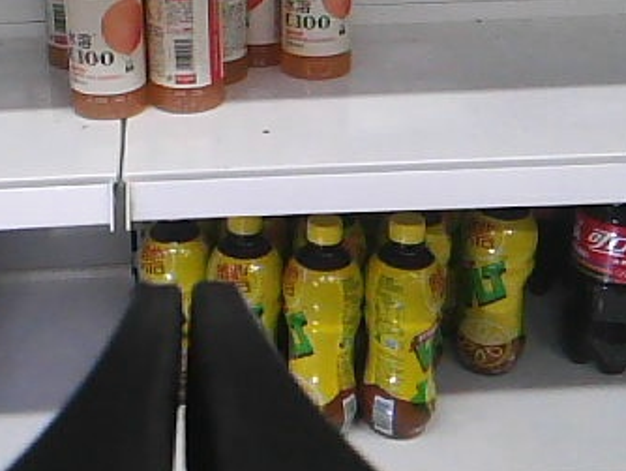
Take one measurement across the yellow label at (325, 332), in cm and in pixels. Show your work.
Real size ~ 5.6 cm
Endpoints: (289, 332), (355, 332)
Apparent size = 355 - 289 = 66 px
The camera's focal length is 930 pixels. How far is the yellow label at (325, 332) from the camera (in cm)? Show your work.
Distance = focal length * real size / apparent size = 930 * 5.6 / 66 = 78.9 cm
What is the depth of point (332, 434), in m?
0.083
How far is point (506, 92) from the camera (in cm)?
78.9
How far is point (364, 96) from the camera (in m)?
0.789
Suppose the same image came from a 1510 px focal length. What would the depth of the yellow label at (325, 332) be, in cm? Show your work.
Distance = focal length * real size / apparent size = 1510 * 5.6 / 66 = 128.1 cm
